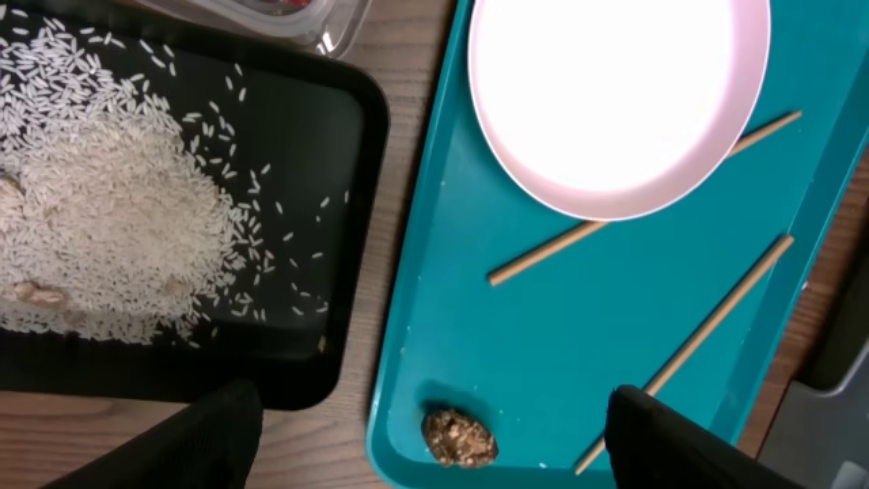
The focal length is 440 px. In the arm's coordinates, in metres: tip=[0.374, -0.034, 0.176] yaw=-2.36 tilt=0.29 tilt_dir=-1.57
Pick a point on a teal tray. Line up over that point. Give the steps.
Teal tray: pixel (518, 352)
Spot straight below the gripper: (371, 228)
Error right in the image ≈ 0.099 m
Error up in the image ≈ -0.093 m
Image right, in the arm's axes = (cos(yaw), sin(yaw)) = (cos(-2.36), sin(-2.36)) = (-0.710, -0.704)
Image up, in the arm's axes = (-sin(yaw), cos(yaw)) = (0.704, -0.710)
Move = error right × image right + error up × image up = 0.099 × (-0.710, -0.704) + (-0.093) × (0.704, -0.710) = (-0.136, -0.004) m
Target = tip + move = (0.374, -0.034) + (-0.136, -0.004) = (0.238, -0.038) m
Length of the move = √((-0.136)² + (-0.004)²) = 0.136 m
Lined up before moving (within 0.02 m)? 0.136 ≥ 0.02, so no
